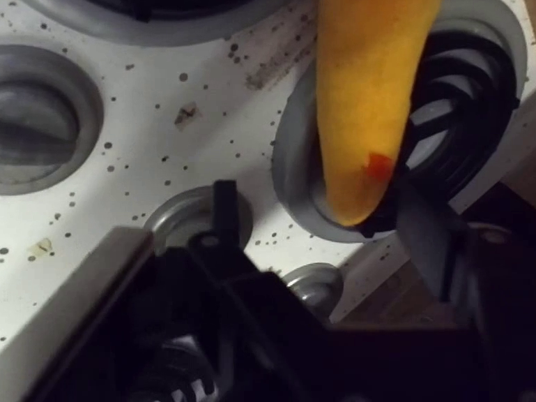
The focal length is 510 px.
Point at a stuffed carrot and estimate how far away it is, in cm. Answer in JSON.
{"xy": [376, 68], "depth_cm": 16.4}
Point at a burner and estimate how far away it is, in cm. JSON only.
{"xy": [467, 91], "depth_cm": 23.2}
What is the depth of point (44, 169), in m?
0.17
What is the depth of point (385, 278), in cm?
32.5
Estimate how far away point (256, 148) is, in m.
0.22
